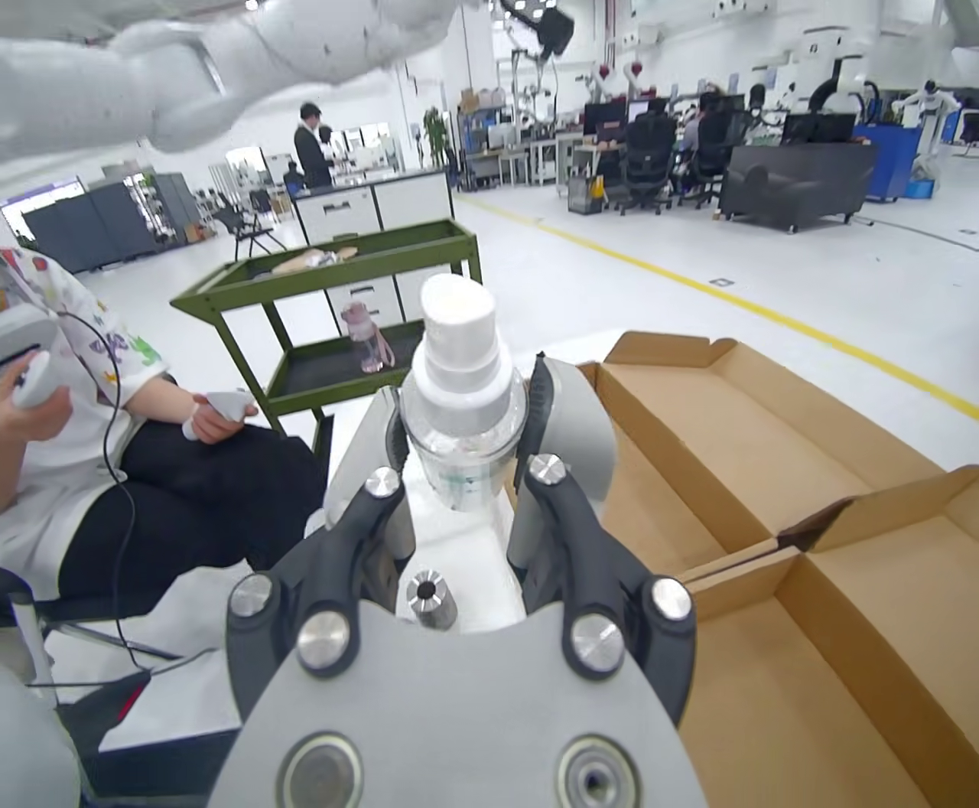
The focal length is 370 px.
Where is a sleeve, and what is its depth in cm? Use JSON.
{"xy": [430, 600], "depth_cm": 32.3}
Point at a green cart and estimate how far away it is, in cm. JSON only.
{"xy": [336, 277], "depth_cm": 84.0}
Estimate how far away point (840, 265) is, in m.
2.115
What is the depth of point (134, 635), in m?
0.941
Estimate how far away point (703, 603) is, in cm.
28.5
